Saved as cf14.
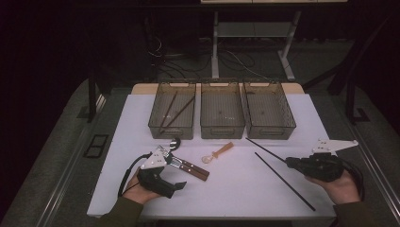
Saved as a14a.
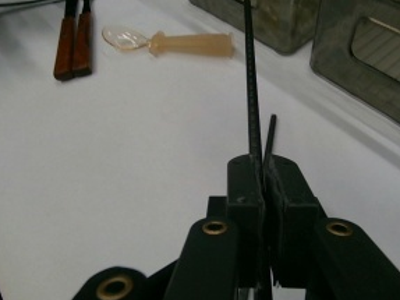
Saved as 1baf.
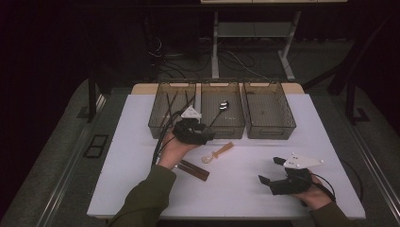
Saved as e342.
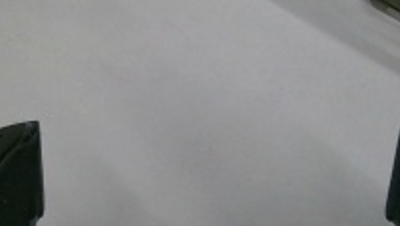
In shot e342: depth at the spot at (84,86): 168 mm
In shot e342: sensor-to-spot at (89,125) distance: 156 mm
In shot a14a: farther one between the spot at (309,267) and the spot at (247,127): The spot at (247,127)
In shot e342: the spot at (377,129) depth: 160 mm
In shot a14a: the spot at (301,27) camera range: 245 mm
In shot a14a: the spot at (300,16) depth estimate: 235 mm
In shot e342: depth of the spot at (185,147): 152 mm
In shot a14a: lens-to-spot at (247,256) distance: 75 mm
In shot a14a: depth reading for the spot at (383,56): 236 mm
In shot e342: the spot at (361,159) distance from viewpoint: 151 mm
